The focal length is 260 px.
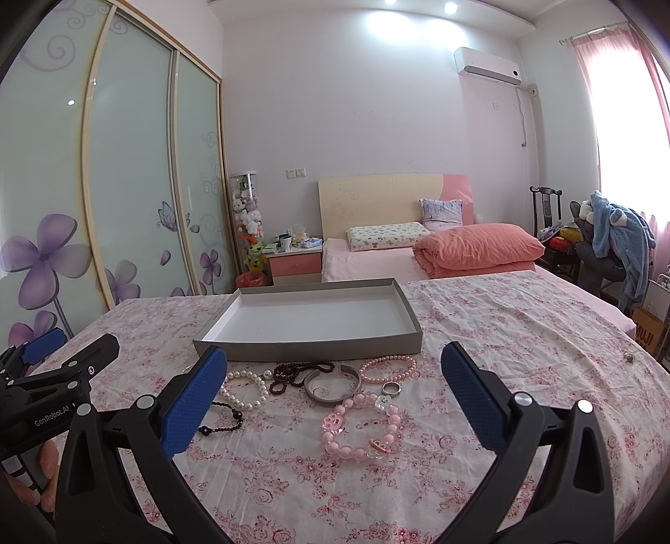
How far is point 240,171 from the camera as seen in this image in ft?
7.300

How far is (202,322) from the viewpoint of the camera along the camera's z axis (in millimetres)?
459

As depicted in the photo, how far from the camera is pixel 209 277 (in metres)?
1.863

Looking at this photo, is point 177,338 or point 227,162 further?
point 227,162

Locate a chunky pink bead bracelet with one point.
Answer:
(362, 426)

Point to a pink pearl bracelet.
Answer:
(387, 368)

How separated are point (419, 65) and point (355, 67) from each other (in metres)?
0.668

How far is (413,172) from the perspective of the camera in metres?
2.254

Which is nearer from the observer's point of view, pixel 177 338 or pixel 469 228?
pixel 177 338

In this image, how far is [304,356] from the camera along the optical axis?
0.327 meters

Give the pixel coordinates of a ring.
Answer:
(391,389)

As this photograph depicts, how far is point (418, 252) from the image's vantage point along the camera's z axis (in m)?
1.632

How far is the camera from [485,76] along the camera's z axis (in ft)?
6.128

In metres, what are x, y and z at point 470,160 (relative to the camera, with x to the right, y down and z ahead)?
(1.389, -1.144, 2.205)

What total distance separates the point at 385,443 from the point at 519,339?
0.859 feet

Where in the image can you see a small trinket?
(628,356)

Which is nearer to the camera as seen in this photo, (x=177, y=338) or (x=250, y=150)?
(x=177, y=338)

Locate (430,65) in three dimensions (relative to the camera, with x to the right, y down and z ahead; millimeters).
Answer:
(981, -2122, 1879)

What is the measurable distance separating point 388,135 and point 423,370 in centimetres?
235.7

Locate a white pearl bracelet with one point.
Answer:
[245, 391]

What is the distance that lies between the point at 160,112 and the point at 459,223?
2556 millimetres

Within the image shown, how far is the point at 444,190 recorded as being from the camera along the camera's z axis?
7.298 ft

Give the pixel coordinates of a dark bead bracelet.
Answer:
[221, 418]
